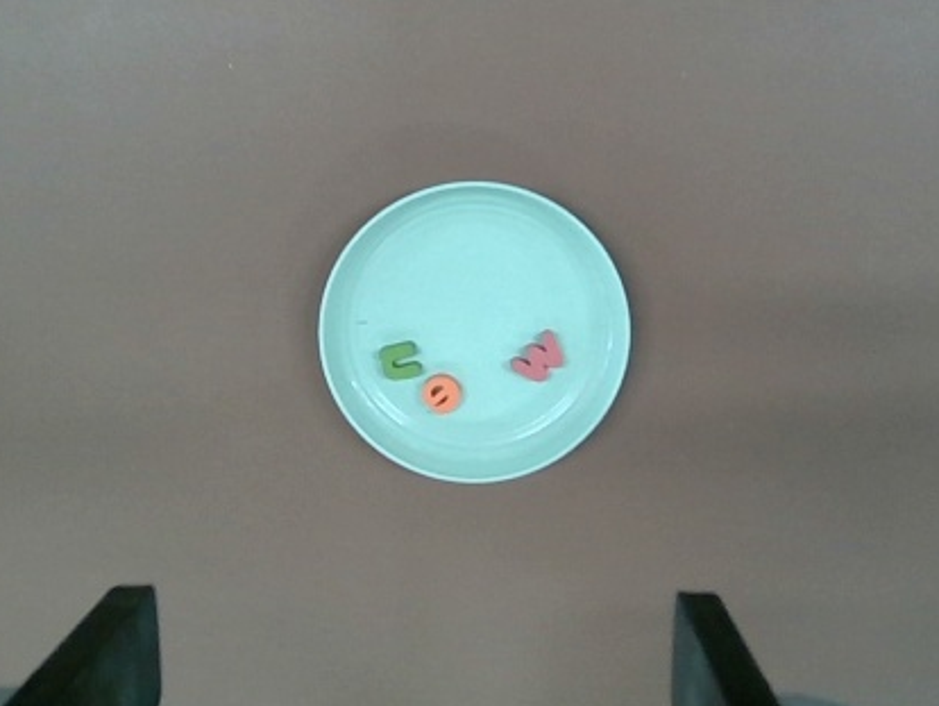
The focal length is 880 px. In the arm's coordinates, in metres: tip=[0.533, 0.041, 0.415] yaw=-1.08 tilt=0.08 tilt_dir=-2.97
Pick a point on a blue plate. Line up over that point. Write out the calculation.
Blue plate: at (463, 271)
Spot straight below the gripper: (474, 263)
Error right in the image ≈ -0.007 m
Error up in the image ≈ -0.005 m
Image right, in the arm's axes = (cos(yaw), sin(yaw)) = (cos(-1.08), sin(-1.08)) = (0.471, -0.882)
Image up, in the arm's axes = (-sin(yaw), cos(yaw)) = (0.882, 0.471)
Move = error right × image right + error up × image up = -0.007 × (0.471, -0.882) + (-0.005) × (0.882, 0.471) = (-0.008, 0.004) m
New position = tip + move = (0.533, 0.041) + (-0.008, 0.004) = (0.525, 0.045) m
Distance to move = √((-0.008)² + 0.004²) = 0.009 m
Already lined up (within 0.02 m)? 0.009 < 0.02, so yes
